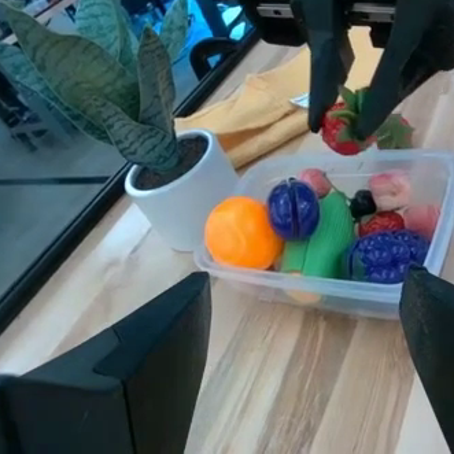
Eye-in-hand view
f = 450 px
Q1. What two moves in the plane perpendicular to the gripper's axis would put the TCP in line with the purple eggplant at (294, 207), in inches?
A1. 0.4 inches right, 1.5 inches down.

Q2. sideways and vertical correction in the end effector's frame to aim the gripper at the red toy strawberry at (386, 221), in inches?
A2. 2.9 inches right, 2.1 inches down.

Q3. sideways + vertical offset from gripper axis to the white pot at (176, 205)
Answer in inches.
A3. 3.3 inches left, 2.7 inches down.

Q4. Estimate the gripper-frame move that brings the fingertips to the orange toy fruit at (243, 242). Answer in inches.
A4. 0.9 inches left, 2.5 inches down, 6.9 inches forward.

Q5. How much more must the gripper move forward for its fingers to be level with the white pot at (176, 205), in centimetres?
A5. 26.5 centimetres.

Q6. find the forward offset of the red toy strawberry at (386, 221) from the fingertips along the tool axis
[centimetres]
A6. 18.3 centimetres.

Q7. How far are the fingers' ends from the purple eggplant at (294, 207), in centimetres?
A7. 17.0 centimetres.

